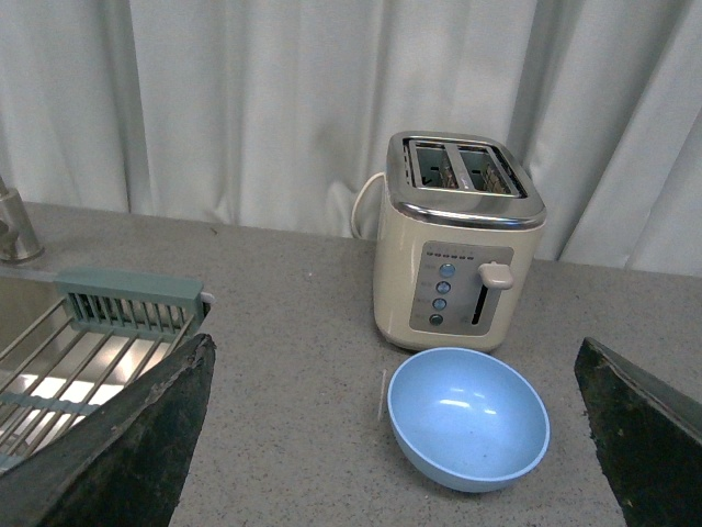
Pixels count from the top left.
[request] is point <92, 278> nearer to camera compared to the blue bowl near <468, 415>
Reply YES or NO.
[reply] NO
